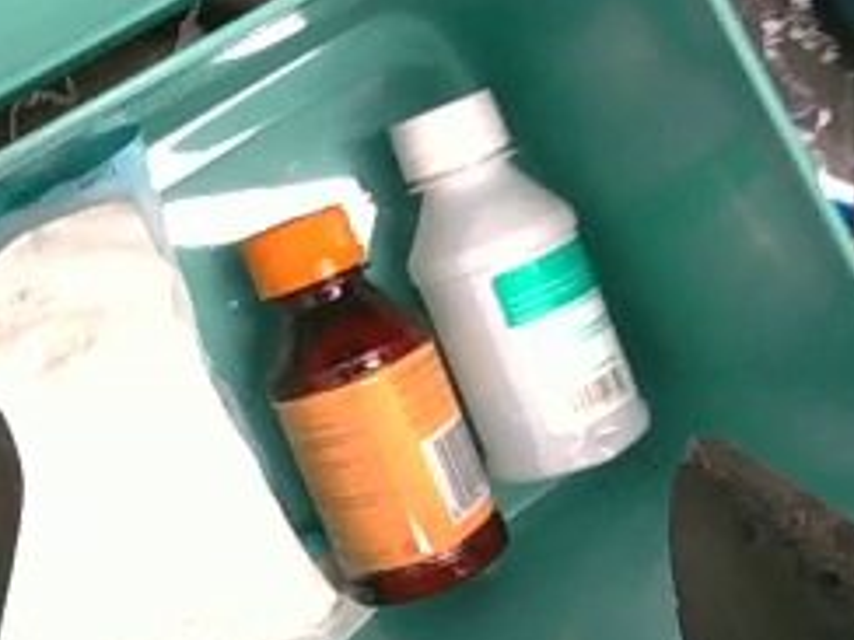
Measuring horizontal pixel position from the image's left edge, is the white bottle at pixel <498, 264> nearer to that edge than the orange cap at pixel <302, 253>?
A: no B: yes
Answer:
A
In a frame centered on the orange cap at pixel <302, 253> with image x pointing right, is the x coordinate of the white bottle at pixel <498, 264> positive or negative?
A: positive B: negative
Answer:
A
